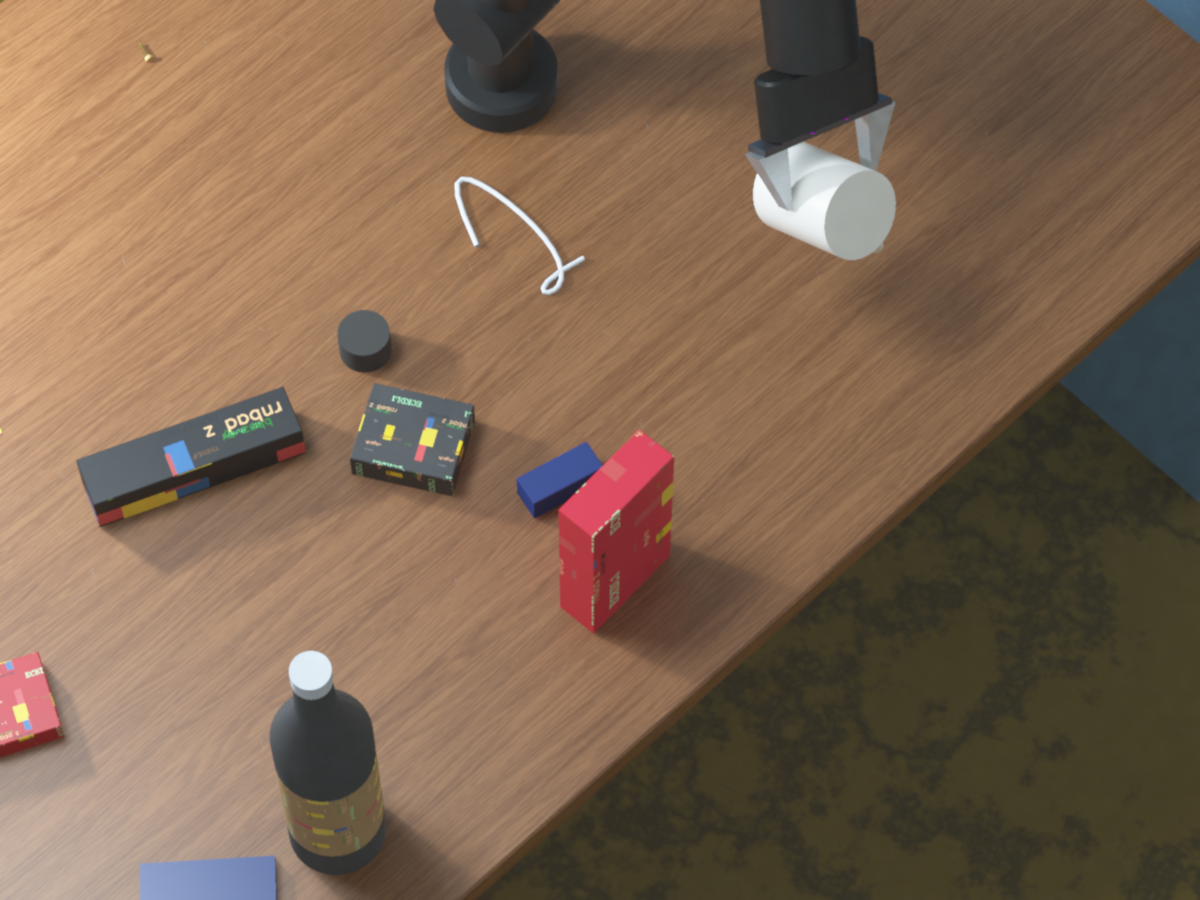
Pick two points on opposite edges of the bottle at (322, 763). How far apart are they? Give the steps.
True size ≈ 7.4 cm
Endpoints: (276, 772), (376, 753)
Apparent size = sqrt((376 - 276)^2 + (772 - 753)^2) = 102 px
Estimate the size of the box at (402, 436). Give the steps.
True size ≈ 8.9 cm
Endpoints: (360, 427), (465, 451)
Apparent size = sqrt((465 - 360)^2 + (451 - 427)^2) = 108 px
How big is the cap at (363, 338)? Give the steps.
True size ≈ 5.2 cm
Endpoints: (361, 310), (367, 372)
Apparent size = sqrt((367 - 361)^2 + (372 - 310)^2) = 62 px
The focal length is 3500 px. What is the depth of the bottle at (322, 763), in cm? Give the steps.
Depth = focal length * true size / apparent size = 3500 * 7.4 / 102 = 253.9 cm
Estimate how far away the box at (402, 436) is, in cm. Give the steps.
Depth = focal length * true size / apparent size = 3500 * 8.9 / 108 = 288.4 cm
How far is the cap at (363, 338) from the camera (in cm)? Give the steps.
Depth = focal length * true size / apparent size = 3500 * 5.2 / 62 = 293.5 cm
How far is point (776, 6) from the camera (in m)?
2.695
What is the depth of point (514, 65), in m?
2.971
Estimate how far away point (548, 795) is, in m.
2.739
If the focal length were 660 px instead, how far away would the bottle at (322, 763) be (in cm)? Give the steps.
Depth = focal length * true size / apparent size = 660 * 7.4 / 102 = 47.9 cm
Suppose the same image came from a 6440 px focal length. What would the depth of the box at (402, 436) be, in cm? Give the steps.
Depth = focal length * true size / apparent size = 6440 * 8.9 / 108 = 530.7 cm
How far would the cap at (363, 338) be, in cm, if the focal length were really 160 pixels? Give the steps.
Depth = focal length * true size / apparent size = 160 * 5.2 / 62 = 13.4 cm
